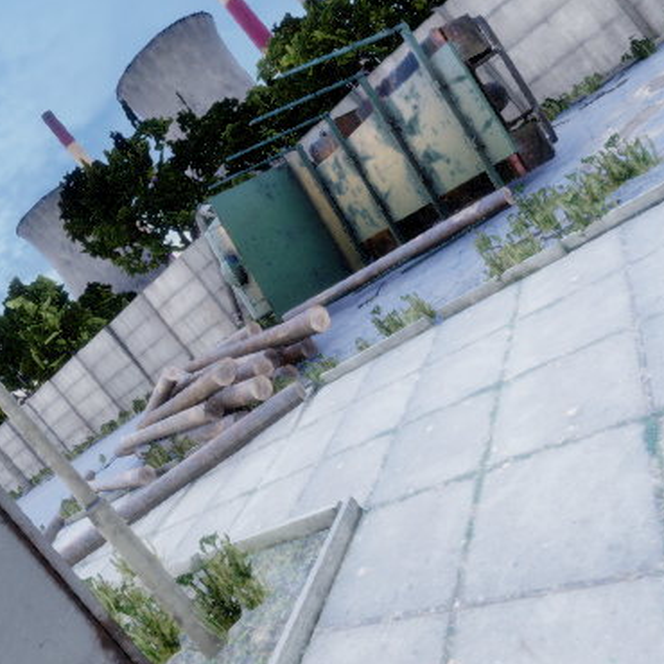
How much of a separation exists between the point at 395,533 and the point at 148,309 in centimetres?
2011

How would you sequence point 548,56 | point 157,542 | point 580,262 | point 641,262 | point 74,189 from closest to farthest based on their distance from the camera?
point 641,262, point 580,262, point 157,542, point 548,56, point 74,189

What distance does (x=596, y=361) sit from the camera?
13.4 ft

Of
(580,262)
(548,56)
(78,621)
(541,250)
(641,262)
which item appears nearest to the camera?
(78,621)

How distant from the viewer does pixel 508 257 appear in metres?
6.42

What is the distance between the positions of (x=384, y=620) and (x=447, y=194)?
28.8ft

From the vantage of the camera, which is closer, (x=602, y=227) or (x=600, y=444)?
(x=600, y=444)

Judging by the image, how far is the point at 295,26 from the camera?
17.1 meters

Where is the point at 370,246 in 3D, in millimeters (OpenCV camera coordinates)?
(795, -2031, 13447)

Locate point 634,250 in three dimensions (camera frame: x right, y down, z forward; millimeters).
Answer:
(2418, -706, 5101)

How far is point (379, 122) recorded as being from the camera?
1076 centimetres

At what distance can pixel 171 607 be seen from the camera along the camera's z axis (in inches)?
157

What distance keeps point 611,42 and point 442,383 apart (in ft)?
38.2

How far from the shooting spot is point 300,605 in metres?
3.64

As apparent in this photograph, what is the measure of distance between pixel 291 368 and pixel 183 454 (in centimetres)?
248

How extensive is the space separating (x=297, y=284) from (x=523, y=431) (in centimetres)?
986

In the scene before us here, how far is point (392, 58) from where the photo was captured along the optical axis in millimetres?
14758

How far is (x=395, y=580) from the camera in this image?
352 cm

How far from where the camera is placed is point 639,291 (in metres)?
4.47

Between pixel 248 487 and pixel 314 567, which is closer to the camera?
pixel 314 567

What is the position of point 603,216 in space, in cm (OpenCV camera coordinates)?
(250, -113, 579)

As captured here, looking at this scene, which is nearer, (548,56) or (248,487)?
(248,487)

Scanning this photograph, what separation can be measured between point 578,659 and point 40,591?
7.26ft
